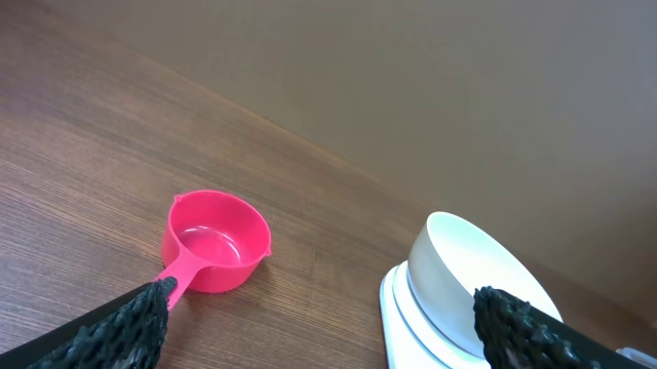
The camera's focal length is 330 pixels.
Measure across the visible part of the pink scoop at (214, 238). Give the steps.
Actual size ~ 8.8 cm
Endpoints: (162, 256), (265, 222)
Apparent size = sqrt((265 - 162)**2 + (256 - 222)**2) = 108 px
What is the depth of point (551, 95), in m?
0.57
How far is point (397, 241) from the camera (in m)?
0.50
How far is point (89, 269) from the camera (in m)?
0.24
